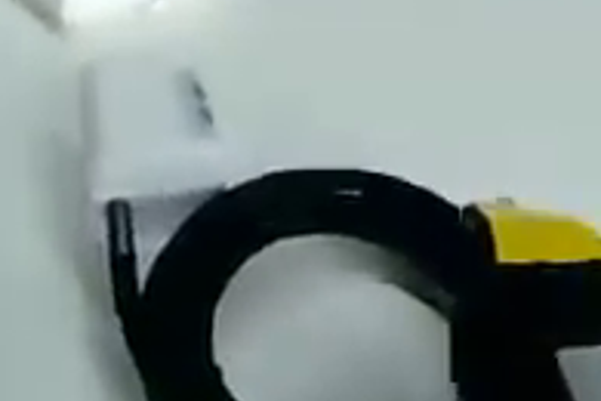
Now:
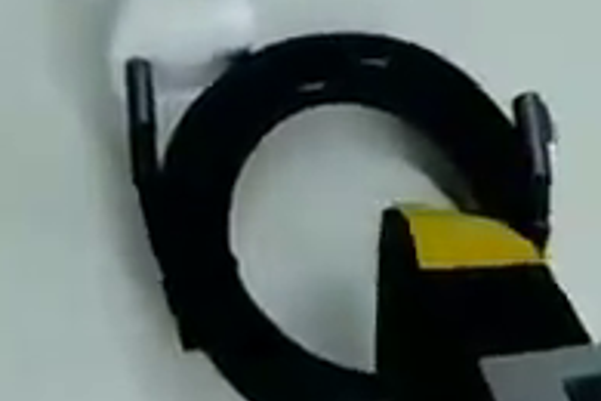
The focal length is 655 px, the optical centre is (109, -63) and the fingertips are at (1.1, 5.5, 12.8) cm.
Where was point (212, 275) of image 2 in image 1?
[196, 385]
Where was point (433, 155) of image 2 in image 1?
[412, 274]
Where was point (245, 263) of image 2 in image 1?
[229, 373]
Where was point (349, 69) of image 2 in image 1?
[325, 200]
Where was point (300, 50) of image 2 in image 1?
[275, 185]
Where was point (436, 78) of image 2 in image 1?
[411, 204]
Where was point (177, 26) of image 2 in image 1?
[152, 169]
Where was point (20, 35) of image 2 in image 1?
[1, 192]
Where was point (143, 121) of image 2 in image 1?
[123, 253]
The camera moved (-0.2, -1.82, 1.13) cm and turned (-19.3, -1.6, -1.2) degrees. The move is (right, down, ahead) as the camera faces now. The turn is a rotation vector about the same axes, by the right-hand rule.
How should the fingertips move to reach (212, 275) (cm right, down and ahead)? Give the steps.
Match in image 1: (196, 385)
Lens distortion: too large to triangulate
Depth by eye ≈ 10.9 cm
Right of the camera ≈ 1.9 cm
Down from the camera ≈ 6.3 cm
Offset = (right, down, depth) - fingertips = (1.9, 6.3, 10.9) - (1.1, 5.5, 12.8) = (0.8, 0.8, -1.9) cm
If I closed now, would that point be between the fingertips? yes
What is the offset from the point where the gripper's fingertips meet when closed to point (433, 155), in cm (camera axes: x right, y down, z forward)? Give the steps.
Match in image 1: (412, 274)
Lens distortion: too large to triangulate
Depth by eye ≈ 15.3 cm
Right of the camera ≈ 8.7 cm
Down from the camera ≈ 5.9 cm
Offset = (right, down, depth) - fingertips = (8.7, 5.9, 15.3) - (1.1, 5.5, 12.8) = (7.6, 0.4, 2.5) cm
If I closed now, would that point be between the fingertips? no
